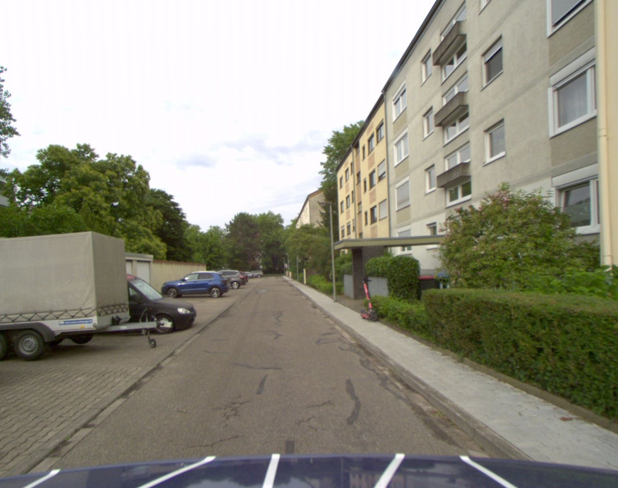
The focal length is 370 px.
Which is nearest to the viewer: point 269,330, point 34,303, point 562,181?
point 34,303

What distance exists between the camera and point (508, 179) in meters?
12.8

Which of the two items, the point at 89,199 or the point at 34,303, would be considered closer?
the point at 34,303

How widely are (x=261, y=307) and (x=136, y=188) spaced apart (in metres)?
24.7

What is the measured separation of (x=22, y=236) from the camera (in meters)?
20.5

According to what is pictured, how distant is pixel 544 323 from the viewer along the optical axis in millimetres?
3931

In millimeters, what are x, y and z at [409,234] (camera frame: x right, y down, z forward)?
(5561, -493, 21692)

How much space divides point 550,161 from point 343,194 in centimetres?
3042

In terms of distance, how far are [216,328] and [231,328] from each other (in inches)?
18.0

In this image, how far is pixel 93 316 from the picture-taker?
6727 mm

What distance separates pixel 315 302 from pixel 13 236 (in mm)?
19835

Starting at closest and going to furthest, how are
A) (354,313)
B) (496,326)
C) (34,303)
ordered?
(496,326), (34,303), (354,313)

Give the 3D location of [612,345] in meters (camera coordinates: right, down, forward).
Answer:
(2.32, 0.80, 3.03)

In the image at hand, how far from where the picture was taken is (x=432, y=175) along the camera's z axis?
19.8 metres

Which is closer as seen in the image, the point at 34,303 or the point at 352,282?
the point at 34,303

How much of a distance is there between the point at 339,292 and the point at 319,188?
113 ft

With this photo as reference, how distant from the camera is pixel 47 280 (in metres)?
6.71

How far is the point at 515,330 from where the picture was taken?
4.16 m

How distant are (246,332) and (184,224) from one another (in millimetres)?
36014

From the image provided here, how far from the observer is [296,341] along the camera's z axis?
8563 mm

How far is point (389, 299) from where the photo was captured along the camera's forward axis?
33.1ft

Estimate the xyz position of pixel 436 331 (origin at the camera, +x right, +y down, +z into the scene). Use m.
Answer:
(2.09, 1.49, 6.32)

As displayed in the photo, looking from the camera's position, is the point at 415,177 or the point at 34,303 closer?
the point at 34,303
